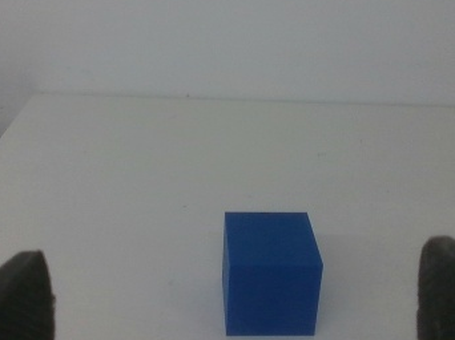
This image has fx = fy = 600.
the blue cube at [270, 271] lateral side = Right
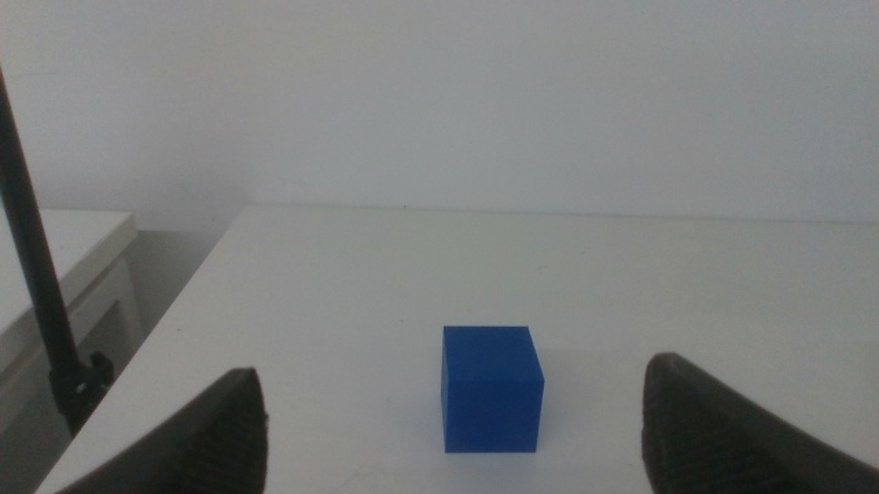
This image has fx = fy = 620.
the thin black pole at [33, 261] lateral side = Left
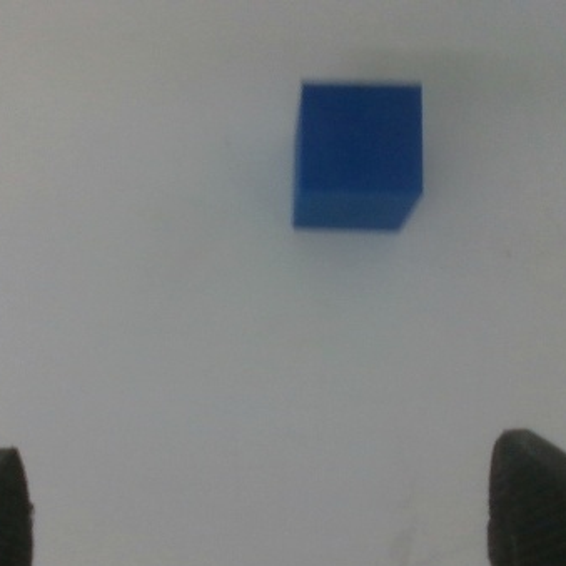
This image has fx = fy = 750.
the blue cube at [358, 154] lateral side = Right
